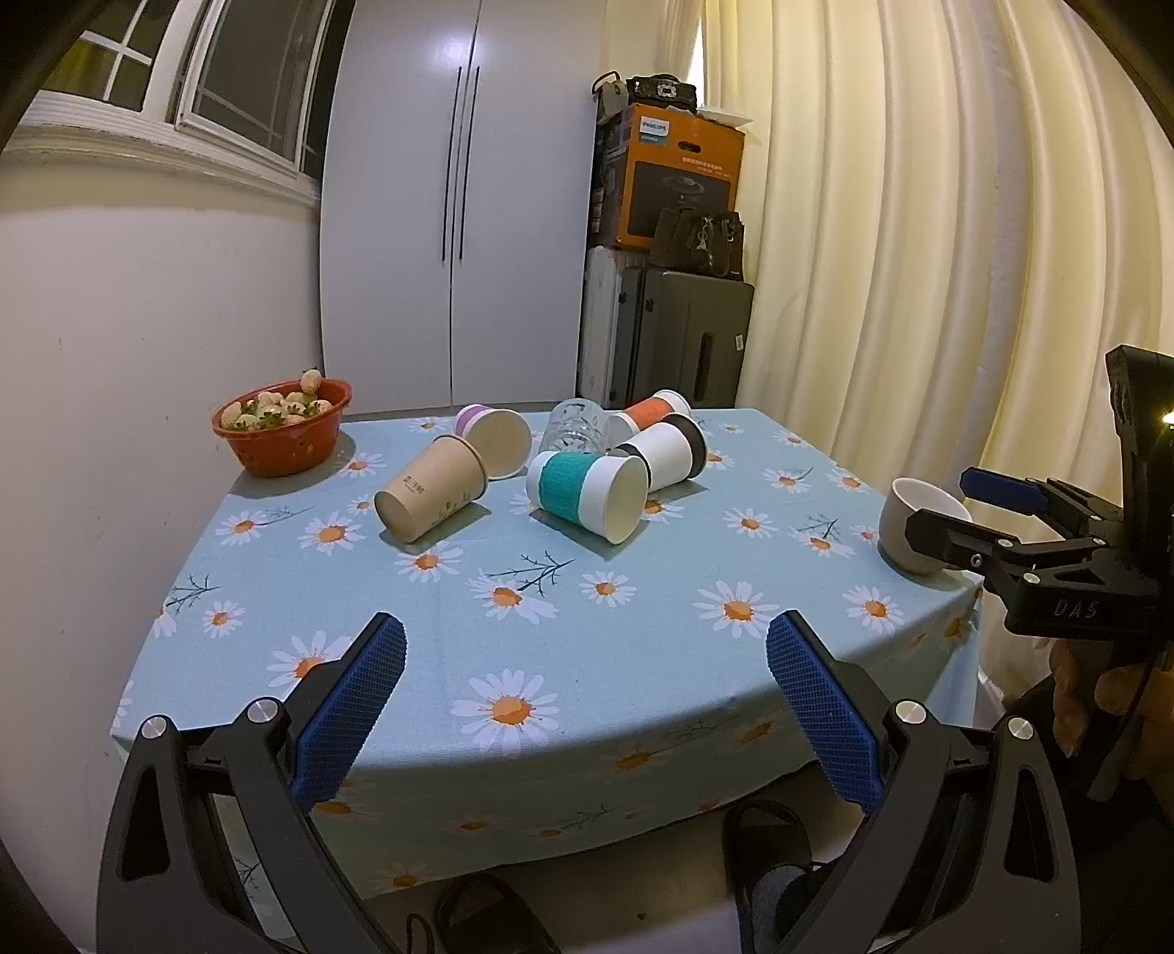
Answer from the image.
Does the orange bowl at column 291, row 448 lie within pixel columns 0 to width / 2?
yes
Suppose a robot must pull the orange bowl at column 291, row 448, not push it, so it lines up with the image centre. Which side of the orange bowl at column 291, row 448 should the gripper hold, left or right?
right
